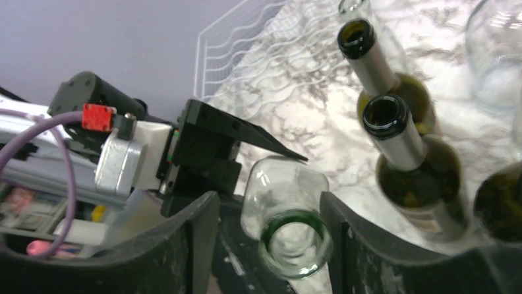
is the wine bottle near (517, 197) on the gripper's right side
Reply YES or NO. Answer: YES
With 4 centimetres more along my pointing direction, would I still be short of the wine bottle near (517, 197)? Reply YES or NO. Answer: NO
